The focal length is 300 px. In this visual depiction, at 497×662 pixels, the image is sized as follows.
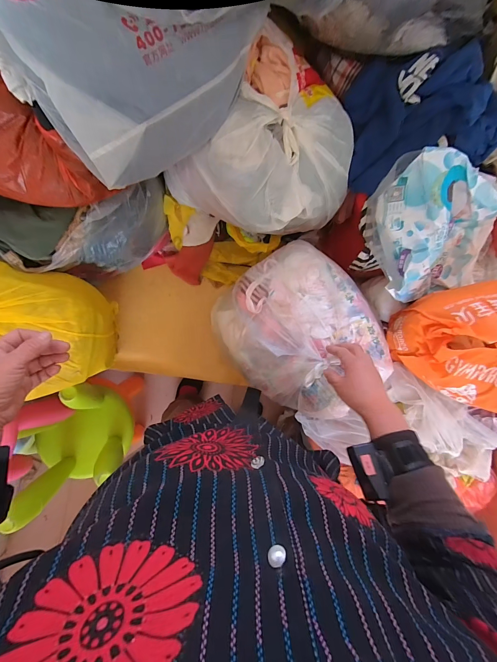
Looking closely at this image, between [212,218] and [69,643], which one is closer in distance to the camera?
[69,643]

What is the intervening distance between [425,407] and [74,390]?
31.96 inches

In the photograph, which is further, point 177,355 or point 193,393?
point 193,393

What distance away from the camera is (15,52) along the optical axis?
34.6 centimetres

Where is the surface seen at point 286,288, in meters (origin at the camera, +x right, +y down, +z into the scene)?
(0.075, -0.083, 0.586)

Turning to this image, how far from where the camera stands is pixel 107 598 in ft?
0.527

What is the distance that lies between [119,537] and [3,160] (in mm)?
528

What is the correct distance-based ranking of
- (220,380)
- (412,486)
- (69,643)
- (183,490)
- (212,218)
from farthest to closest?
1. (220,380)
2. (212,218)
3. (412,486)
4. (183,490)
5. (69,643)

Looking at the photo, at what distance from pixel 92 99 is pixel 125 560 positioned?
48.9cm

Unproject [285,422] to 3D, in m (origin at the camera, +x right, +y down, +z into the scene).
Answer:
(0.152, 0.373, 1.215)

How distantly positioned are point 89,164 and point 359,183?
0.496 meters

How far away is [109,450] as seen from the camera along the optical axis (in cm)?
93.5

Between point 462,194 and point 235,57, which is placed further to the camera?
point 462,194

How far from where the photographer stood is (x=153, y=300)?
77.5 cm

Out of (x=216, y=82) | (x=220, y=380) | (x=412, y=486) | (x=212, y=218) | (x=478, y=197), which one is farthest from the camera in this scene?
(x=220, y=380)

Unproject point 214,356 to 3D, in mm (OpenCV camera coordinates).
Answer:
(-89, 66, 785)

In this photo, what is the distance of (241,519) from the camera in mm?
209

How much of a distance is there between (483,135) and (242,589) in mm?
765

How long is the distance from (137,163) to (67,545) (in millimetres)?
477

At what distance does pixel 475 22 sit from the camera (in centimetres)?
50.8

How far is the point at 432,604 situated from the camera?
20.2 cm

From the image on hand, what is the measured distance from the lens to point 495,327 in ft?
1.677

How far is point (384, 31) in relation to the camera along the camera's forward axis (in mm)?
498
